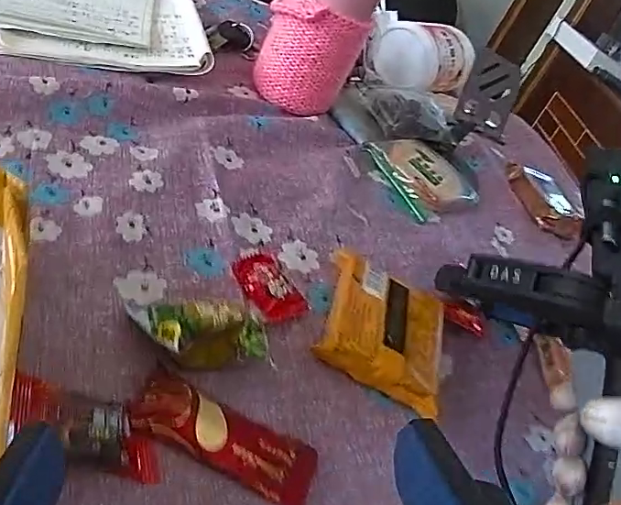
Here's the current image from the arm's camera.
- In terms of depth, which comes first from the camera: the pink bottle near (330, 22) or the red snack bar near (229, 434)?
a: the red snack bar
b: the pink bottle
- a
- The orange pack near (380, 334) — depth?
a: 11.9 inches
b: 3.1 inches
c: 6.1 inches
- a
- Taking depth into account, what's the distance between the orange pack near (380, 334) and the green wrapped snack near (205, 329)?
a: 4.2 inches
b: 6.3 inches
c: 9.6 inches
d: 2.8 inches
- a
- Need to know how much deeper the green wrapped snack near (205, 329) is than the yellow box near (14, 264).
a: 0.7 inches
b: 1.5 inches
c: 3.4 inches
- b
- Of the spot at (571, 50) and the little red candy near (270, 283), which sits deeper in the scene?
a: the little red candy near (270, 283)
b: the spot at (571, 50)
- b
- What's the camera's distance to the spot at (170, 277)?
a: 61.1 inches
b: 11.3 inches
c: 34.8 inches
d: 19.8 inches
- b
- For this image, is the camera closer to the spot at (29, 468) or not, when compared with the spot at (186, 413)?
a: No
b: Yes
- b
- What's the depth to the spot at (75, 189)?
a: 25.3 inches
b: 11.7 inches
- b
